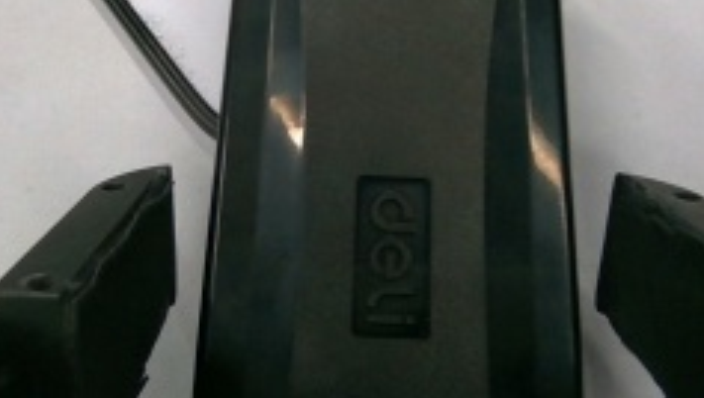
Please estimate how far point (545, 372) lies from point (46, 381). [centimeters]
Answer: That's roughly 5.3 cm.
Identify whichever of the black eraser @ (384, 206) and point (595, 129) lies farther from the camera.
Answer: Point (595, 129) is the more distant one.
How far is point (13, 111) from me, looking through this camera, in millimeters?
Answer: I'd say 124 mm.
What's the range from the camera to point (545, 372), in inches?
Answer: It's about 2.9 in away.
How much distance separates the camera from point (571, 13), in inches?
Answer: I'd say 5.1 in.
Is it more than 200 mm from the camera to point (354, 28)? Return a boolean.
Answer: false
